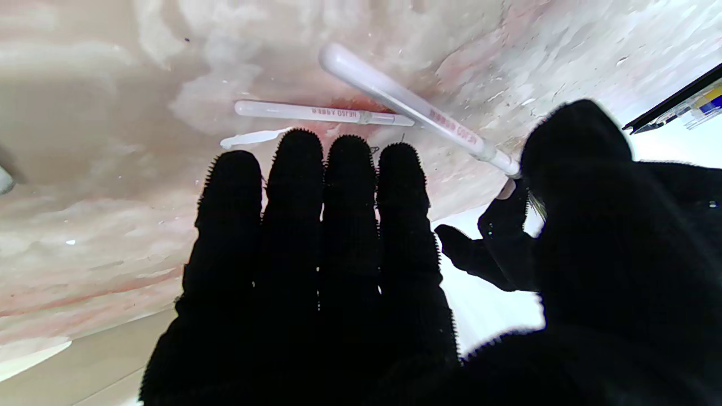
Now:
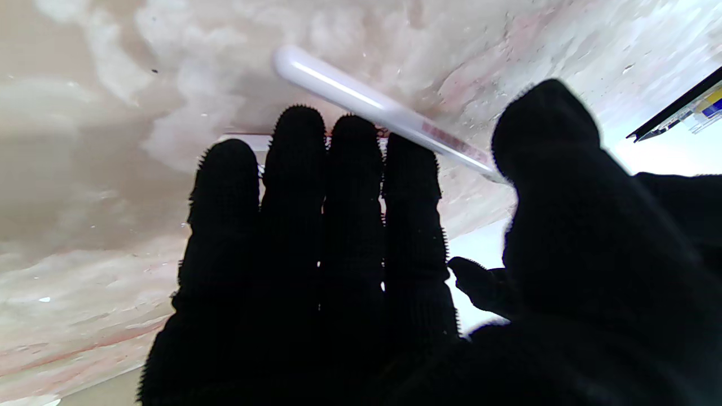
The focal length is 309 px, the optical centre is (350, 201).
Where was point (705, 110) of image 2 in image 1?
[702, 107]
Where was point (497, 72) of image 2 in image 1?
[493, 57]
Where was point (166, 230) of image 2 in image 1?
[182, 185]
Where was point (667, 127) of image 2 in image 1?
[664, 121]
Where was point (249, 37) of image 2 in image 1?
[269, 14]
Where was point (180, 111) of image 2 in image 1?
[204, 76]
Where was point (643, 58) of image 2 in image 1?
[638, 51]
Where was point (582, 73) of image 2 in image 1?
[575, 62]
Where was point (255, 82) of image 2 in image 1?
[272, 54]
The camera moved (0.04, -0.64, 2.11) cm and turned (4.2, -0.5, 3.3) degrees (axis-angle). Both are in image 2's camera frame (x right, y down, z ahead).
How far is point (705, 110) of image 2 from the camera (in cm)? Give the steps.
Same point in image 1: (702, 107)
Lens distortion: too large to triangulate
Depth ≈ 74.0 cm
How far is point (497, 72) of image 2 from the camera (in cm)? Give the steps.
Same point in image 1: (493, 57)
Lens distortion: small
Corrected for the turn = (493, 57) rotated by (-4.2, 0.5, -3.3) degrees = (484, 75)
Disparity in x = 484 − 497 = -13 px
Pixels from centre = 484 − 350 = 134 px
Depth = (focal length × move right − pixels from centre × move ahead) ÷ disparity = (309 × 0.04 − 134 × 2.11) ÷ (-13) = (12.36 − 282.74) ÷ (-13) = -270.38 ÷ (-13) = 20.8 cm
